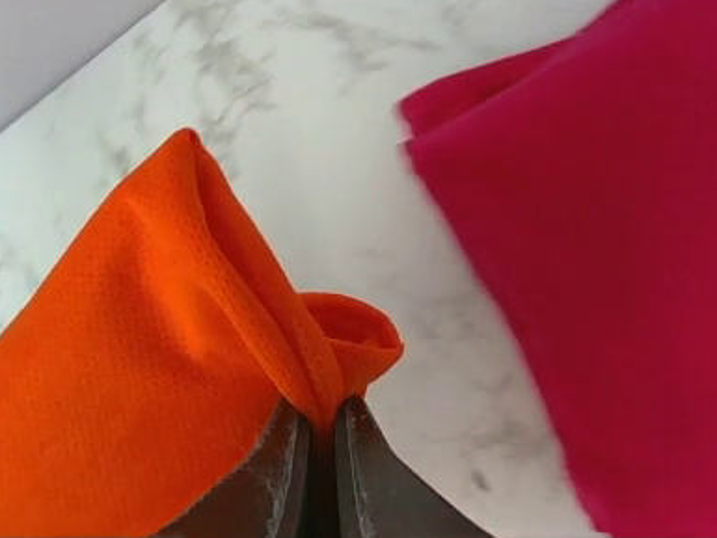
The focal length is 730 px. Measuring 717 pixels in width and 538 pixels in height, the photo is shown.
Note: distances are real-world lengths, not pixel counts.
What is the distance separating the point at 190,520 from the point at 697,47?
0.283 meters

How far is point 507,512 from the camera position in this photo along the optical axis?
0.343 meters

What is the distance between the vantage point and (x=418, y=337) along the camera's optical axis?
1.222ft

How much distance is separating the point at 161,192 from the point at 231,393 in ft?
0.132

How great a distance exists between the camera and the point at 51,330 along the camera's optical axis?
14.2 centimetres

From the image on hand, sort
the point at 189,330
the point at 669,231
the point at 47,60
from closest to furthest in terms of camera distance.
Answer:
the point at 189,330 → the point at 669,231 → the point at 47,60

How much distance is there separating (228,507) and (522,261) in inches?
9.60

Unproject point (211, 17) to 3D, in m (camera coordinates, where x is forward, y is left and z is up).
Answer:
(0.456, 0.092, 0.155)

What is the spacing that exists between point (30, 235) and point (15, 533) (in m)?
0.424

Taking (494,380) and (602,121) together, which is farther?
(494,380)

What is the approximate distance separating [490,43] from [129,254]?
275 millimetres

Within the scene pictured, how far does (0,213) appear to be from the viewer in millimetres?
544

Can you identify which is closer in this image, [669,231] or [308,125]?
[669,231]

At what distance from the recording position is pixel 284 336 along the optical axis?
0.433 ft

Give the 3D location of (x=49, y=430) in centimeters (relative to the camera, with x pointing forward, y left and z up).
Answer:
(14.2, 6.2, -3.3)

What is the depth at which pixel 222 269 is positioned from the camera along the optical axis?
0.428 ft

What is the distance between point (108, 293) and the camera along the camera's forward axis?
0.455 ft

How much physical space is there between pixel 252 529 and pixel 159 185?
0.244 ft

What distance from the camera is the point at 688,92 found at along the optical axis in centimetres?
29.1

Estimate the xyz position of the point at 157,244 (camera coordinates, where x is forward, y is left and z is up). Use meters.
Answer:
(0.135, 0.038, 0.004)

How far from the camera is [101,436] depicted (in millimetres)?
141

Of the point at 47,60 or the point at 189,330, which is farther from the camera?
the point at 47,60

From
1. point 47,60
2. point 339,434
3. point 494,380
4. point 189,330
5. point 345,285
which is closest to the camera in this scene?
point 339,434
